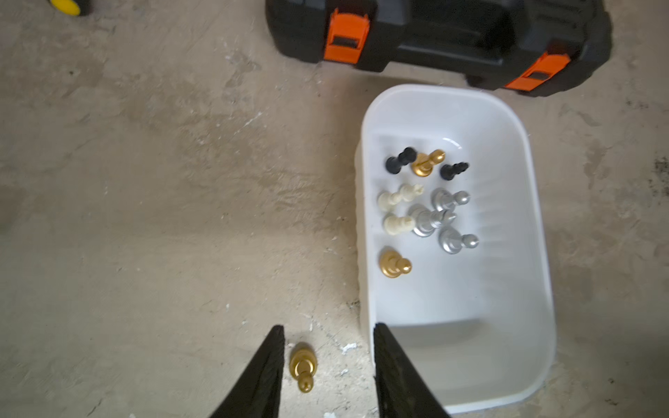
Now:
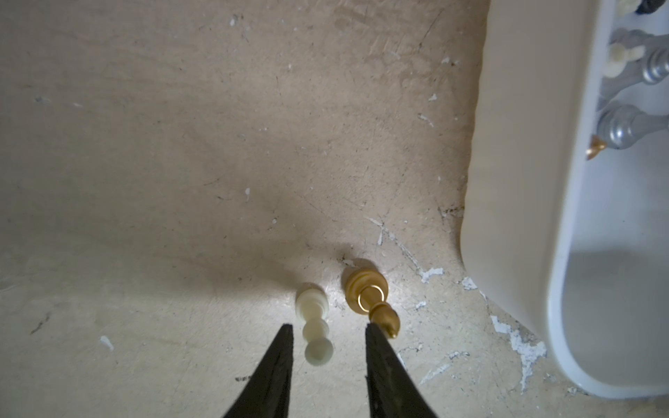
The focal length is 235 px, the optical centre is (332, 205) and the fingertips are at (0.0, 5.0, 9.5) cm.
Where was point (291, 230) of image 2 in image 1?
[254, 327]
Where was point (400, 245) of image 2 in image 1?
[325, 330]
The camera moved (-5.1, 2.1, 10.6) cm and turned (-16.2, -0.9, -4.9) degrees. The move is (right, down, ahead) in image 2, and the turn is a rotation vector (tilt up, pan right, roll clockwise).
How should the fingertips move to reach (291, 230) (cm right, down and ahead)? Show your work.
Match in image 1: (254, 327)
Lens distortion: small
With the camera's turn undone = (254, 327) rotated by (16.2, 0.9, 4.9) degrees = (259, 245)
Parallax in x = 259 − 291 = -32 px
Pixels from centre = 259 − 332 = -73 px
Depth = (focal length × move right − pixels from centre × move ahead) ÷ parallax = (235 × (-5.1) − (-73) × 10.6) ÷ (-32) = (-1198.5 − (-773.8)) ÷ (-32) = -424.7 ÷ (-32) = 13.3 cm
Right of the camera = (x − centre x) × depth ÷ focal length = (291 − 332) × 13.3 ÷ 235 = -2.3 cm
Down from the camera = (y − centre y) × depth ÷ focal length = (230 − 205) × 13.3 ÷ 235 = 1.4 cm
Offset = (right, down, depth) − fingertips = (-2.3, 1.4, 13.3) − (0.0, 5.0, 9.5) = (-2.3, -3.6, 3.8) cm
Is that point where the fingertips would close? no
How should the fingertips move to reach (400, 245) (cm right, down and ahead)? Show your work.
Match in image 1: (325, 330)
Lens distortion: small
With the camera's turn undone = (325, 330) rotated by (16.2, 0.9, 4.9) degrees = (322, 253)
Parallax in x = 322 − 400 = -78 px
Pixels from centre = 322 − 332 = -10 px
Depth = (focal length × move right − pixels from centre × move ahead) ÷ parallax = (235 × (-5.1) − (-10) × 10.6) ÷ (-78) = (-1198.5 − (-106)) ÷ (-78) = -1092.5 ÷ (-78) = 14.0 cm
Right of the camera = (x − centre x) × depth ÷ focal length = (400 − 332) × 14.0 ÷ 235 = 4.1 cm
Down from the camera = (y − centre y) × depth ÷ focal length = (245 − 205) × 14.0 ÷ 235 = 2.4 cm
Offset = (right, down, depth) − fingertips = (4.1, 2.4, 14.0) − (0.0, 5.0, 9.5) = (4.1, -2.6, 4.5) cm
Is that point where the fingertips would close? no
